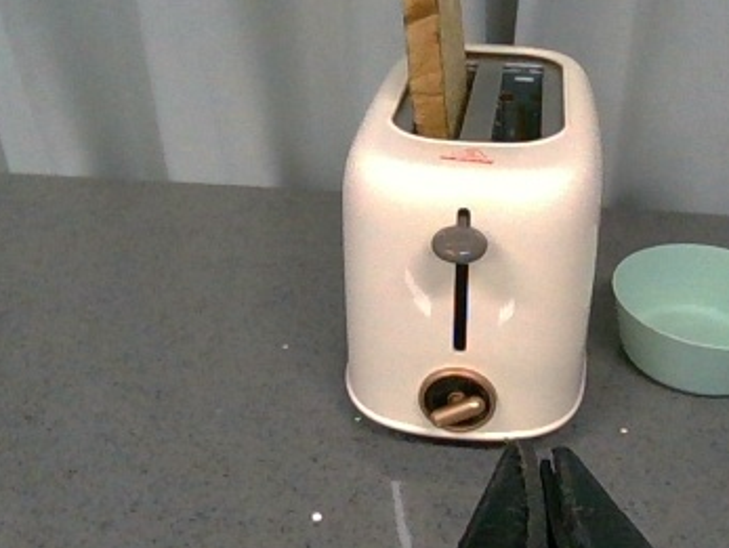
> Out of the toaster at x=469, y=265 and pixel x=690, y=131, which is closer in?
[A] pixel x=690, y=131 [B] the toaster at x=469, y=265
[B]
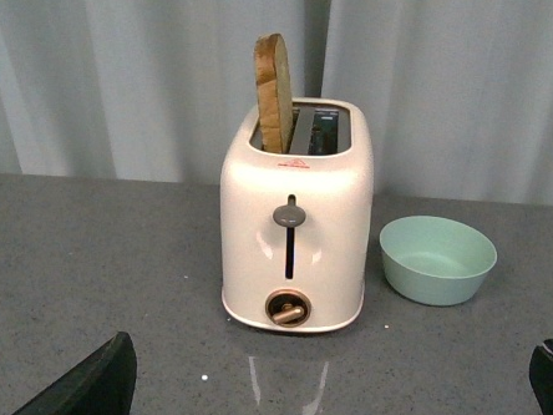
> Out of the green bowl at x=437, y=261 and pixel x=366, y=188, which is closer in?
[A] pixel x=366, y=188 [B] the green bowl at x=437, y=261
[A]
